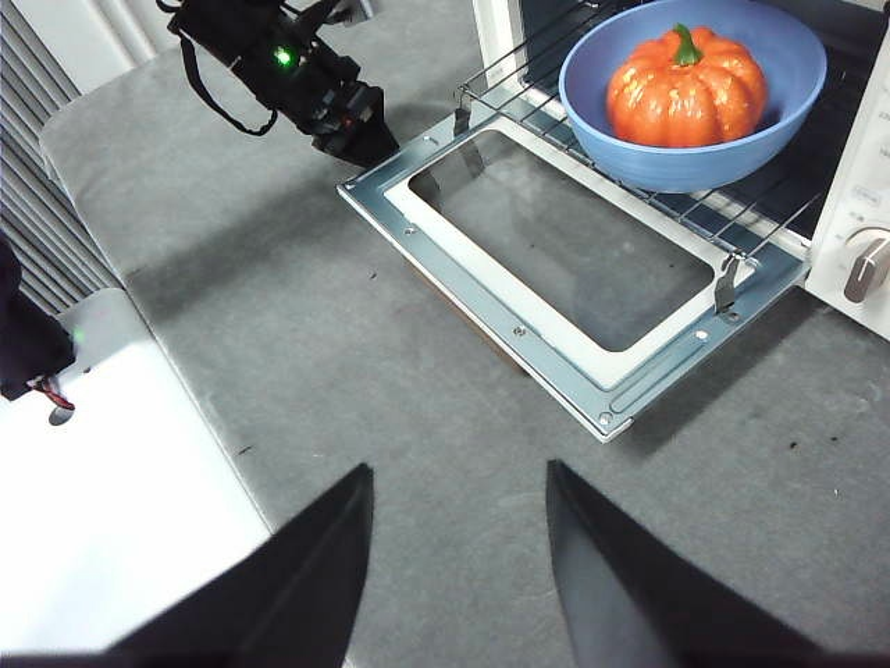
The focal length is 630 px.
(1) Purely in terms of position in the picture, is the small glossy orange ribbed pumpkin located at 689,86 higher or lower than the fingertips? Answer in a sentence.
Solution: In the picture, the small glossy orange ribbed pumpkin located at 689,86 appears higher than the fingertips.
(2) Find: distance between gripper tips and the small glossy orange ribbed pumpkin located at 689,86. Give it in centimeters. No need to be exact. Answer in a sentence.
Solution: That's about 28 cm.
